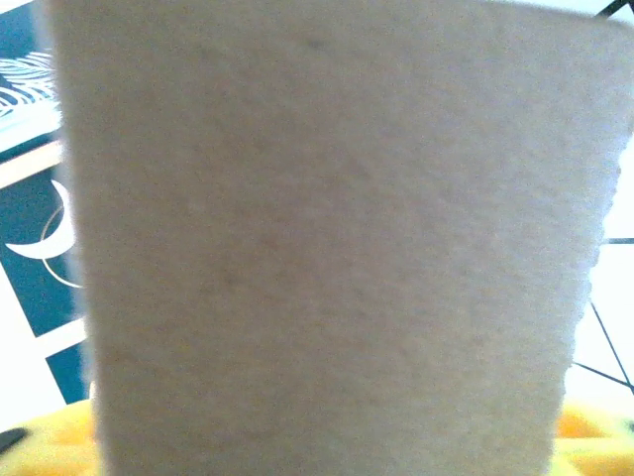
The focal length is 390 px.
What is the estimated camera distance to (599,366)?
0.264 meters

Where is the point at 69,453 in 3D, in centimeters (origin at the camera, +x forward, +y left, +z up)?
(5.9, 3.8, -3.2)

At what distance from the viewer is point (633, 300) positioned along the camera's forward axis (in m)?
0.209

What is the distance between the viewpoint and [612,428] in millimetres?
61

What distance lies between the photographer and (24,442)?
6.0cm

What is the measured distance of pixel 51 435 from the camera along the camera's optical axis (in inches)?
2.47

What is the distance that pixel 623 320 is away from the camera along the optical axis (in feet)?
0.730

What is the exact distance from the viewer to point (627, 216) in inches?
7.43

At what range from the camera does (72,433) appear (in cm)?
6.6

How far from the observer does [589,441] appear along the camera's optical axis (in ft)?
0.192
